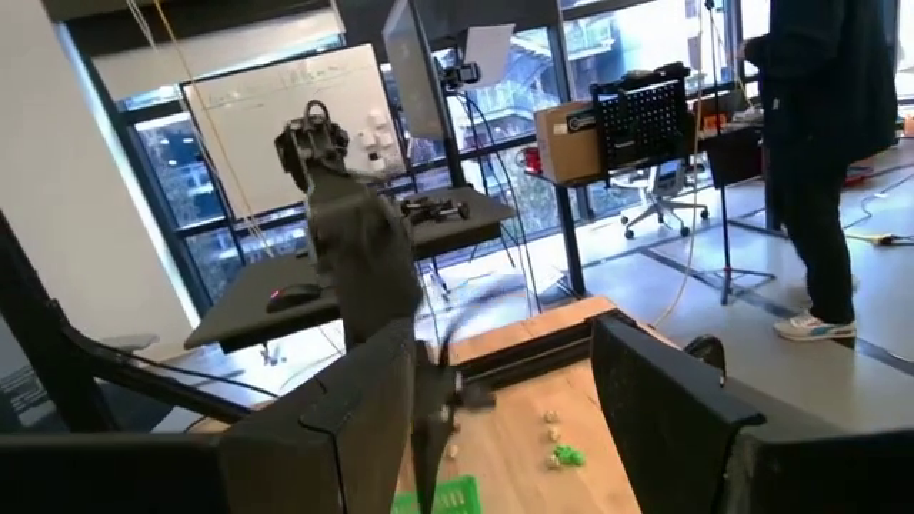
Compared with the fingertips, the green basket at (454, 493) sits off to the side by 2 cm to the left.
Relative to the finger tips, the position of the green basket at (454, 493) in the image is lower.
